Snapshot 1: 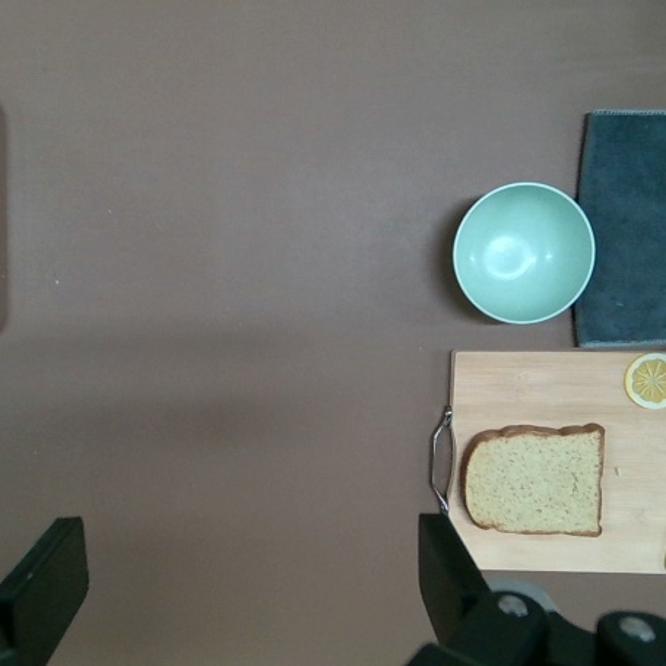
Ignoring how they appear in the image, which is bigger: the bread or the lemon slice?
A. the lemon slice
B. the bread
B

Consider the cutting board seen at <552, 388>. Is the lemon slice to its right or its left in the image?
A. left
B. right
B

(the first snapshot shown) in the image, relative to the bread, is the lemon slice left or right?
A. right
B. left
A

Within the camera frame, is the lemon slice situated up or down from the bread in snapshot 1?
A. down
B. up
B

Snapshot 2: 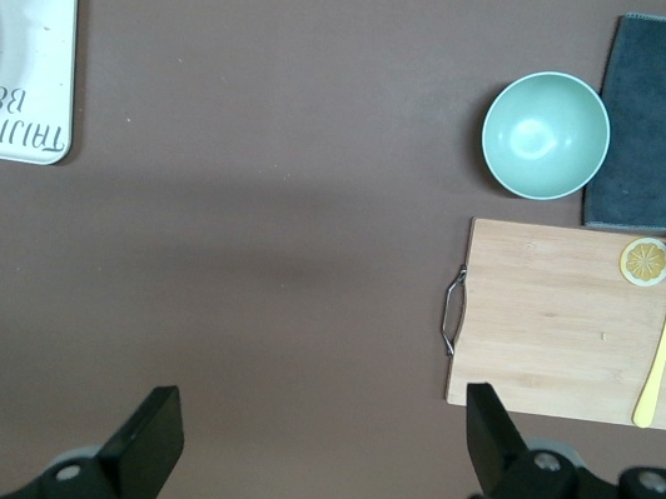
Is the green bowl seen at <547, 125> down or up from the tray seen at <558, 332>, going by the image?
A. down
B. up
B

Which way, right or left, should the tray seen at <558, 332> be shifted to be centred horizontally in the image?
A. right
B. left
B

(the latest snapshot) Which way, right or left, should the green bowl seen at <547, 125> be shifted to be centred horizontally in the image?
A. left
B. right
A

